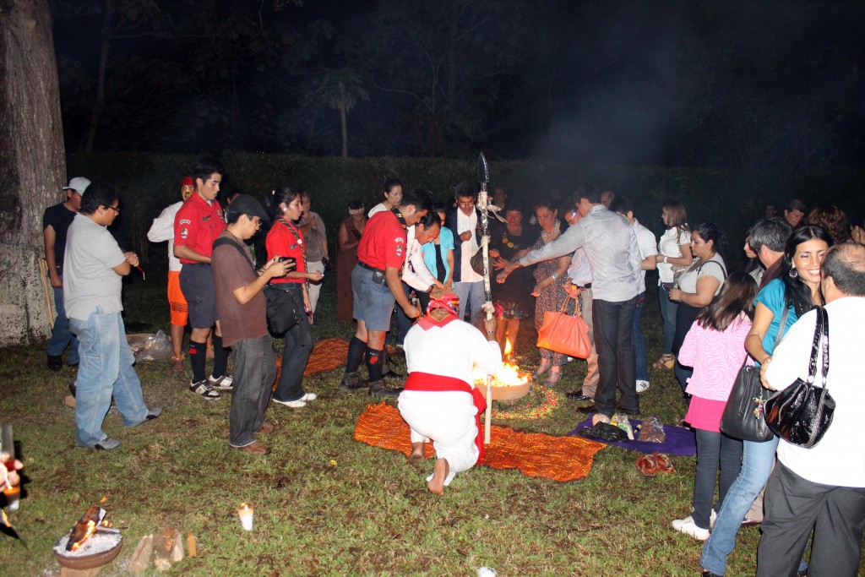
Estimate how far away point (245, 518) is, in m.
4.43
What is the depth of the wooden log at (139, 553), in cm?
403.9
